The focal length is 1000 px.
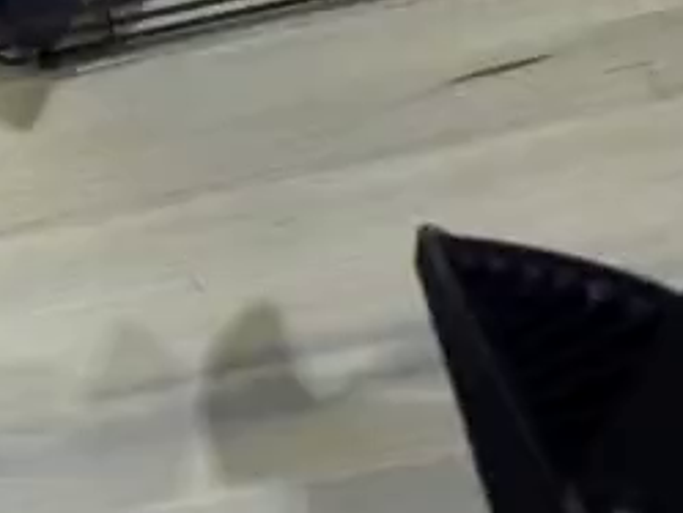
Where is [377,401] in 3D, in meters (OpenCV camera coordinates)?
(0.015, 0.069, 0.500)

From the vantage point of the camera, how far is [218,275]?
50.4cm

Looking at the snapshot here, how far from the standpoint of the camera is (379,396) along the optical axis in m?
0.500

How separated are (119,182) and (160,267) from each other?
5.0cm

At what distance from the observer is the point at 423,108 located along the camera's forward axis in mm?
521

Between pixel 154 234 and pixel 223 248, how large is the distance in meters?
0.036

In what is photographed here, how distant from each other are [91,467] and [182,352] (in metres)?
0.071

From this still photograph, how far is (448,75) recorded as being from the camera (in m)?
0.524

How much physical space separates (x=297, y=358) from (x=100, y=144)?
15.0 centimetres

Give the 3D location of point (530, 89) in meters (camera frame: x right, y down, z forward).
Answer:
(0.094, -0.085, 0.524)

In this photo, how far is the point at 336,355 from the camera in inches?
19.75

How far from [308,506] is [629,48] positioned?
0.278 meters

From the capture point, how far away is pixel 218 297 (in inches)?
19.80

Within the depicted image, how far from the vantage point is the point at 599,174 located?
520 mm

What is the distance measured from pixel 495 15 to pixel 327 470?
0.245m

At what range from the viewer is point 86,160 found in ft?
1.671

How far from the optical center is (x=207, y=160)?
512 mm

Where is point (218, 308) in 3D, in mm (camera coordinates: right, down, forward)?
(-62, 26, 502)
